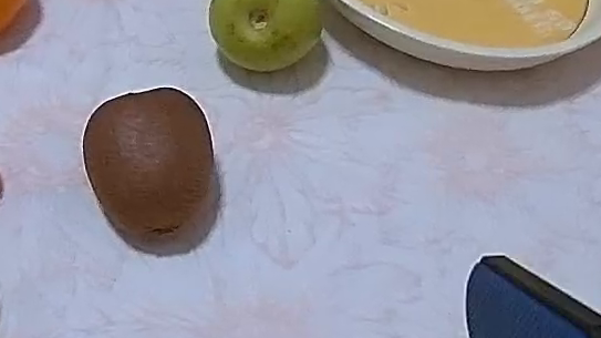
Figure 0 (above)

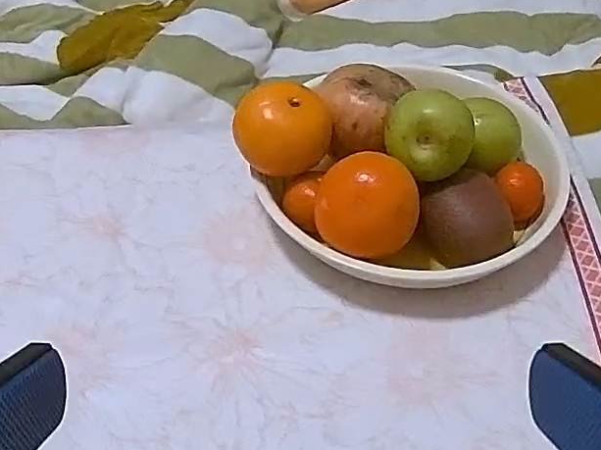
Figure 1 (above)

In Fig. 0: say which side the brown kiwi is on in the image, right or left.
left

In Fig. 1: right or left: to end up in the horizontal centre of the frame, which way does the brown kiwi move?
left

